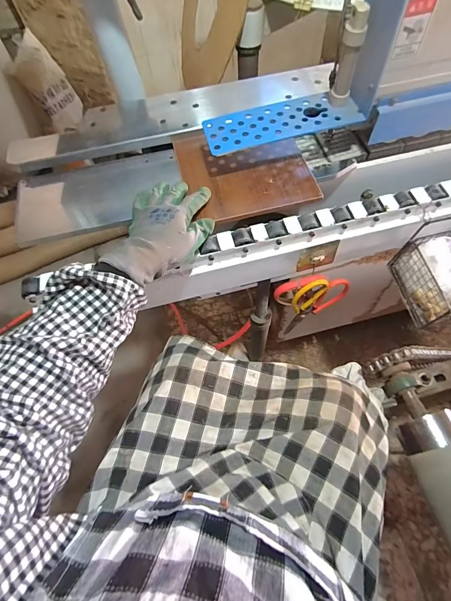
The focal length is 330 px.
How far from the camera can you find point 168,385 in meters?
0.539

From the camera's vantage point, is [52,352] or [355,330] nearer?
[52,352]

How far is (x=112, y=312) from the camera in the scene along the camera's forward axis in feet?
1.143

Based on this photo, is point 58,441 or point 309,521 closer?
point 58,441

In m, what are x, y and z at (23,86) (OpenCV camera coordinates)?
(-0.896, -0.951, 1.518)

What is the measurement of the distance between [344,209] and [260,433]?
371 millimetres

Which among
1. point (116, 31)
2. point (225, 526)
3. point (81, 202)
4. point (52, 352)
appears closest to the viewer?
point (225, 526)

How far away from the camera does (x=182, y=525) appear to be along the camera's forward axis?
26.2cm

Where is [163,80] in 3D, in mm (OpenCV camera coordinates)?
(-368, -1319, 2030)

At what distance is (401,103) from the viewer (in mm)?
462

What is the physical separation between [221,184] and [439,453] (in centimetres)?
55.9

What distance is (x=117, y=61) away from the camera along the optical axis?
0.616 metres

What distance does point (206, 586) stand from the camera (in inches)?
8.34

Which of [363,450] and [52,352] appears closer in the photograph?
[52,352]

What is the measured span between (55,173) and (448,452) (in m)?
0.785

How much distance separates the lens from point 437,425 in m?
0.567

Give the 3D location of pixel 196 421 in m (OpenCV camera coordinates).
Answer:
(-0.045, 0.190, 0.528)

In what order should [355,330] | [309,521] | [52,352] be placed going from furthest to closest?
[355,330], [309,521], [52,352]

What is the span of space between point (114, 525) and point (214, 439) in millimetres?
259

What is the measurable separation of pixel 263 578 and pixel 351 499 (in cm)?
26.5

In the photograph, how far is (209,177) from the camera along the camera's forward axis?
20.43 inches

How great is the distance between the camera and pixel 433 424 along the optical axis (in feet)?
1.868

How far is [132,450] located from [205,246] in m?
0.321
